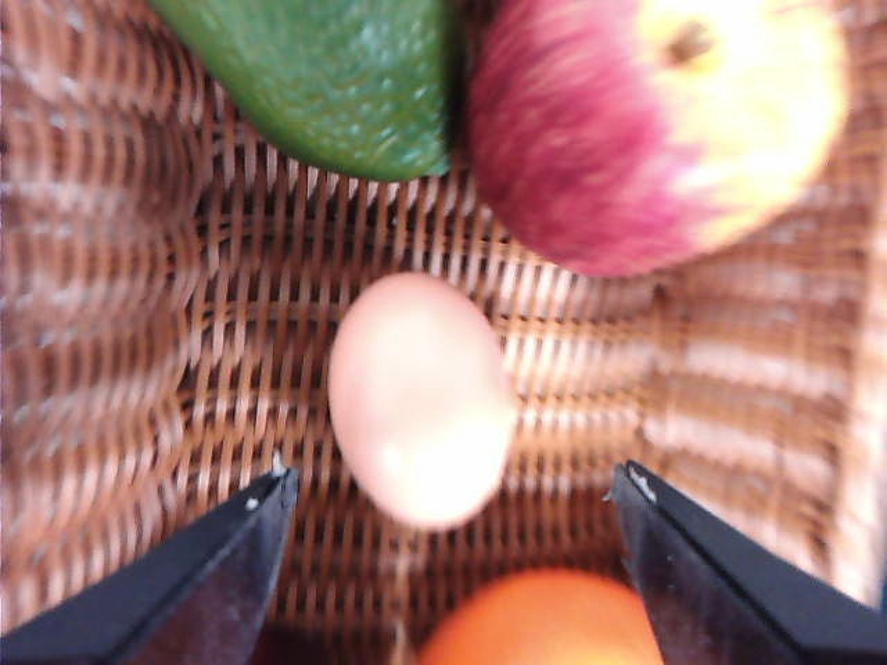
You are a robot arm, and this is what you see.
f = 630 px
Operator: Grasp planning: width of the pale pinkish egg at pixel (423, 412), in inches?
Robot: 1.6 in
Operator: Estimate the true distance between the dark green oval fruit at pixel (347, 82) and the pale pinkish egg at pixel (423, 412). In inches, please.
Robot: 2.7 in
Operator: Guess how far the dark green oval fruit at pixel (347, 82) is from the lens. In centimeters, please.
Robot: 11.9 cm
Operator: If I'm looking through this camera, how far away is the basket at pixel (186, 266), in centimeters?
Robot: 15.5 cm
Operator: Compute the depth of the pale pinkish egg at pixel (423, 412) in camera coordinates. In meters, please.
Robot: 0.135 m
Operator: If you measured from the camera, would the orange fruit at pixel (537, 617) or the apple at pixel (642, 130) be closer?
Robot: The apple
